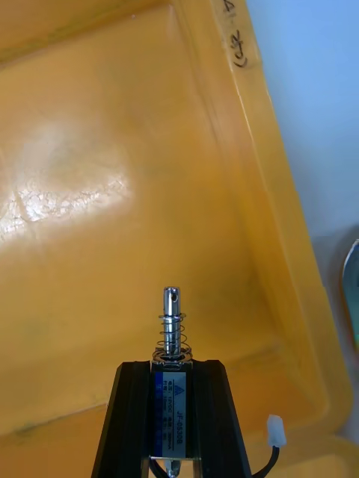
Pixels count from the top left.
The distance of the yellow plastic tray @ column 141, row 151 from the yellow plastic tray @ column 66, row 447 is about 23 cm.
